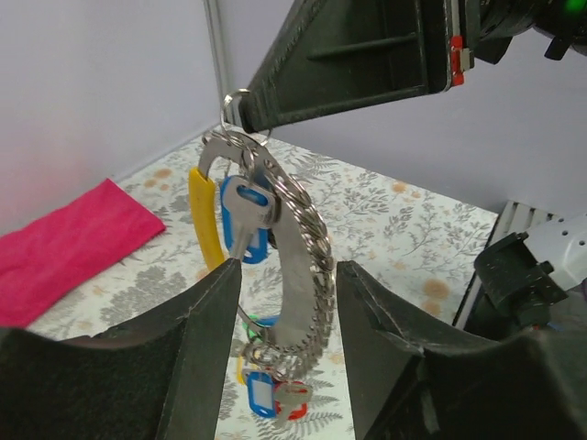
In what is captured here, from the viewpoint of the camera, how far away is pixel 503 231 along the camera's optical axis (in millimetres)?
631

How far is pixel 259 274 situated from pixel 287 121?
454 mm

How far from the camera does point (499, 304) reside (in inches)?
15.57

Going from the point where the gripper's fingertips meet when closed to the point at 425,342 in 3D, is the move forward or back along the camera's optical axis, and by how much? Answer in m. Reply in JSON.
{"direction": "back", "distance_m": 0.081}

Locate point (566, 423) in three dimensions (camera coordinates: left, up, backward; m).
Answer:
(-0.023, -0.017, -0.030)

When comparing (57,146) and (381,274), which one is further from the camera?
(57,146)

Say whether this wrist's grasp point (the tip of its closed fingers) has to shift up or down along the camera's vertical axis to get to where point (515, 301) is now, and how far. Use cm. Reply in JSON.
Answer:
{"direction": "down", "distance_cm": 6.5}

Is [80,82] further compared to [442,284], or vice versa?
[80,82]

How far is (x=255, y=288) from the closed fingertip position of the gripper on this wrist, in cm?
41.5

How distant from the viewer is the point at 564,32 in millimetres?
205

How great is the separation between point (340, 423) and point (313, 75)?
0.394m

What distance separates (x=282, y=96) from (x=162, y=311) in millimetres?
89

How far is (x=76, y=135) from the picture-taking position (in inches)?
27.14

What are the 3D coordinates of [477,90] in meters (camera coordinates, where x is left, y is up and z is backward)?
(-0.323, 0.239, -0.628)

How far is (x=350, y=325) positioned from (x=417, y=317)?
3.0cm

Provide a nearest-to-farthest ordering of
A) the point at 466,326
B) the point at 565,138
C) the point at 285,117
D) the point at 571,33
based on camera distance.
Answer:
1. the point at 285,117
2. the point at 571,33
3. the point at 466,326
4. the point at 565,138

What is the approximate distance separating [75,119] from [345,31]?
27.68 inches

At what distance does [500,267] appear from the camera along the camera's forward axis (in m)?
0.404

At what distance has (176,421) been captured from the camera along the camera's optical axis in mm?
71

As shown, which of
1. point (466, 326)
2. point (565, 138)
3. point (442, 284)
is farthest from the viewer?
point (565, 138)

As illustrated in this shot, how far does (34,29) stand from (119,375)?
0.746 metres

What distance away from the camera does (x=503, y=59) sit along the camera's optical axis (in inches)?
22.84

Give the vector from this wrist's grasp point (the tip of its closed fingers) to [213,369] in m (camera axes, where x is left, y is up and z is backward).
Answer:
(0.019, -0.021, 0.051)

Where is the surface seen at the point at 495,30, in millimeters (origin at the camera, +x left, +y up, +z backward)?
(-111, 108, -196)

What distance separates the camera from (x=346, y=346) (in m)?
0.123

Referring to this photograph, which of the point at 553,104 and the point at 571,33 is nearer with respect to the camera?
the point at 571,33

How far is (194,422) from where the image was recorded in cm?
8.2
